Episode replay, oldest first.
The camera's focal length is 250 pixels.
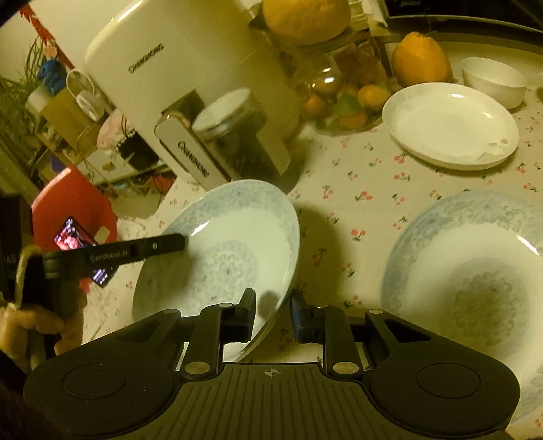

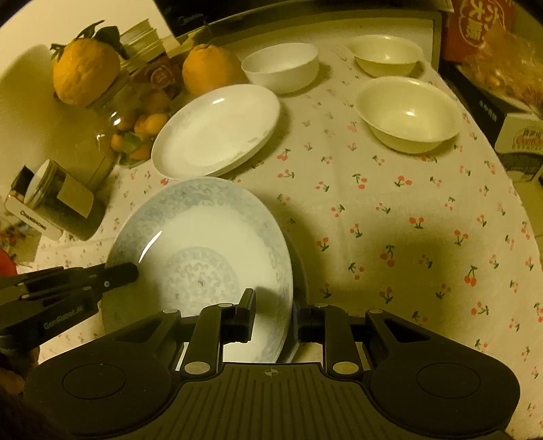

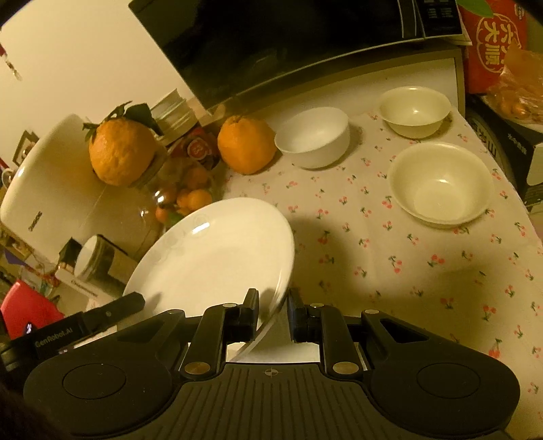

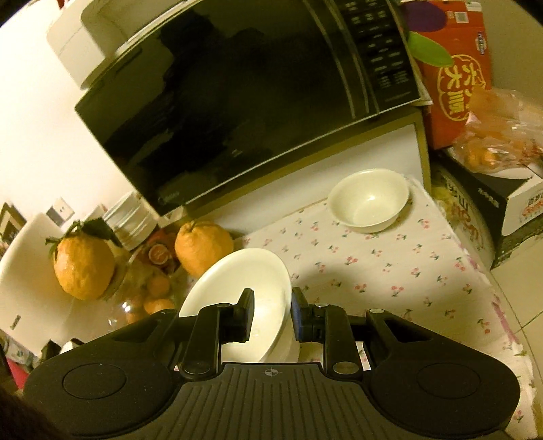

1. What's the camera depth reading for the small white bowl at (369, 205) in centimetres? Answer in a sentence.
The small white bowl at (369, 205) appears at a camera distance of 35.3 cm.
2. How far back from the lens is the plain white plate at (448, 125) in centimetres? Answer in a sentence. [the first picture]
Relative to the camera, the plain white plate at (448, 125) sits at a depth of 23.0 cm.
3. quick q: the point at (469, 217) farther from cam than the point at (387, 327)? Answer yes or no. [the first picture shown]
yes
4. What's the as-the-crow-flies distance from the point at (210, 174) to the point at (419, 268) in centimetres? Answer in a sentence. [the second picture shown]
Between the point at (210, 174) and the point at (419, 268), the distance is 21.0 cm.
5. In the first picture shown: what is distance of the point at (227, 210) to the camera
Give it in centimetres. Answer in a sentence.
The depth of the point at (227, 210) is 20.5 cm.
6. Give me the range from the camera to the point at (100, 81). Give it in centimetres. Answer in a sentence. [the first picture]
Looking through the camera, the point at (100, 81) is about 22.9 cm away.
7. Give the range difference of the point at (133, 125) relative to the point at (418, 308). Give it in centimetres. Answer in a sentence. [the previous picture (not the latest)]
Taking the point at (418, 308) as the reference, the point at (133, 125) is farther away by 8.3 cm.
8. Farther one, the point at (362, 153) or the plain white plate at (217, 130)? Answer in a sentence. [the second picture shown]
Depth comparison of the point at (362, 153) and the plain white plate at (217, 130): the farther is the plain white plate at (217, 130).
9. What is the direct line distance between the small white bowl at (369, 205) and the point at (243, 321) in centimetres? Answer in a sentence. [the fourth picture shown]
The straight-line distance between the small white bowl at (369, 205) and the point at (243, 321) is 30.8 cm.
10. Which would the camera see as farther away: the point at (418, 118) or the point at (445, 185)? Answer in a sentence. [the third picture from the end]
Looking at the point at (418, 118) and the point at (445, 185), the one further back is the point at (418, 118).
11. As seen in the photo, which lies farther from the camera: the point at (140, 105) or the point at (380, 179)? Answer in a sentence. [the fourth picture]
Between the point at (140, 105) and the point at (380, 179), the object deeper in the scene is the point at (380, 179).
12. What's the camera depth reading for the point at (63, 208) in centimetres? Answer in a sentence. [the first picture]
In camera coordinates, the point at (63, 208) has a depth of 41.4 cm.
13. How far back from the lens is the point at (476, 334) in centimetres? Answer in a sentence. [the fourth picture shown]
The depth of the point at (476, 334) is 16.7 cm.
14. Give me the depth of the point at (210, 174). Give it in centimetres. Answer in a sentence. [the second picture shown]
The camera is separated from the point at (210, 174) by 24.5 cm.
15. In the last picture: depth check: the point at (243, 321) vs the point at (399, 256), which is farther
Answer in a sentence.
For the point at (243, 321) versus the point at (399, 256), the deeper object is the point at (399, 256).
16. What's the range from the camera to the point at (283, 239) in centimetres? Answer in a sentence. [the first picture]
The range from the camera to the point at (283, 239) is 16.2 cm.
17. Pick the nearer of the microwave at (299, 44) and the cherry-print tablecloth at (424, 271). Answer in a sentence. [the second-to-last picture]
From the camera's viewpoint, the closer of the microwave at (299, 44) and the cherry-print tablecloth at (424, 271) is the cherry-print tablecloth.
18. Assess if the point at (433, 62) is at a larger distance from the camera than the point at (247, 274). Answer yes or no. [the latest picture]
yes
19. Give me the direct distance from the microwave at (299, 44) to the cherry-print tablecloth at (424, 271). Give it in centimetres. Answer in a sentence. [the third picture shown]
A straight line from the microwave at (299, 44) to the cherry-print tablecloth at (424, 271) would be 31.5 cm long.
